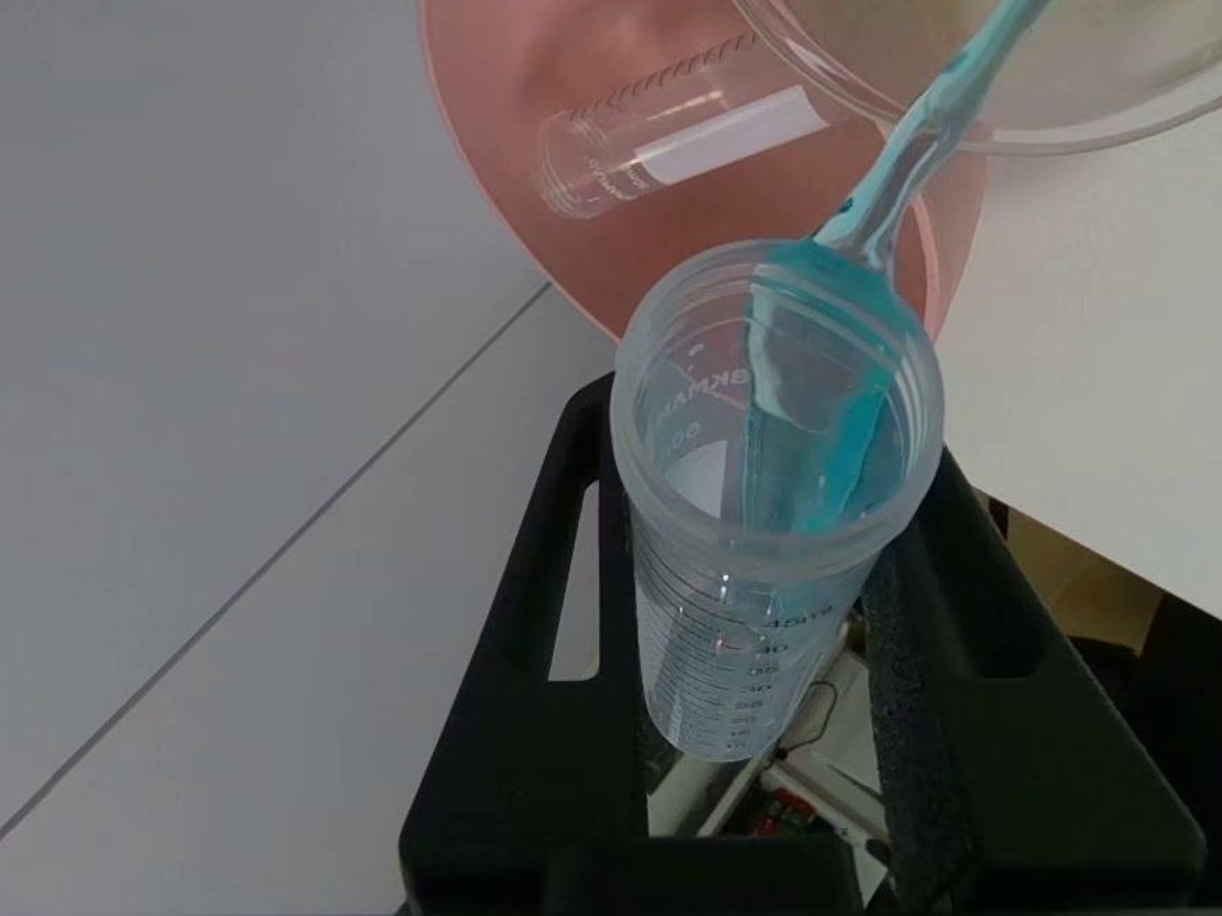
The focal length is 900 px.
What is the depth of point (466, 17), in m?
0.225
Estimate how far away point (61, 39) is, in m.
0.215
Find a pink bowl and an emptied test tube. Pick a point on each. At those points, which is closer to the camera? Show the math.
Pink bowl: pixel (559, 18), depth ≈ 24.0 cm
Emptied test tube: pixel (726, 104), depth ≈ 21.6 cm
Comparison: 21.6 < 24.0
Closer to the camera: emptied test tube
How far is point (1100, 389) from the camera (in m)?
0.276
